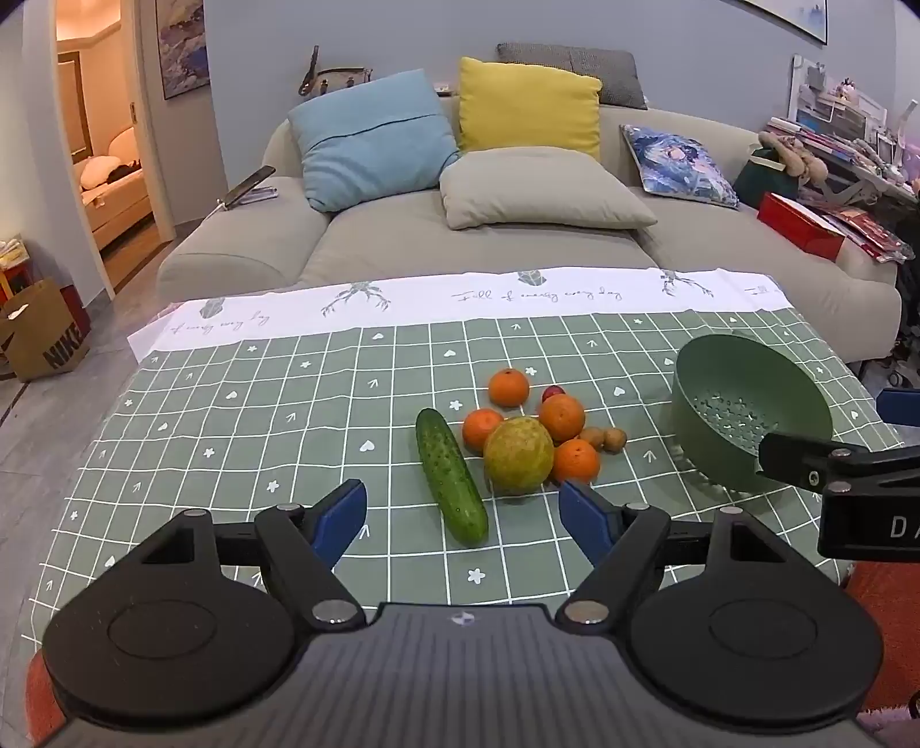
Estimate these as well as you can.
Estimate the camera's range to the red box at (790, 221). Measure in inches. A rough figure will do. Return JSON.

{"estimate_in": 35}

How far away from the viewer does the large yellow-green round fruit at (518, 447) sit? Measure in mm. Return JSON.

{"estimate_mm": 354}

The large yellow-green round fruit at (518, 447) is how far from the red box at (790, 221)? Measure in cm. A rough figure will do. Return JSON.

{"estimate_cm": 115}

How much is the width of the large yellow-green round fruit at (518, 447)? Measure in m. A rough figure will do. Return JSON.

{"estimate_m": 0.06}

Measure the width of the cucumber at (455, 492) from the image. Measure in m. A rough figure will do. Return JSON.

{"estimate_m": 0.04}

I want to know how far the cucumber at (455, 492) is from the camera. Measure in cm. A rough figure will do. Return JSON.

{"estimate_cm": 35}

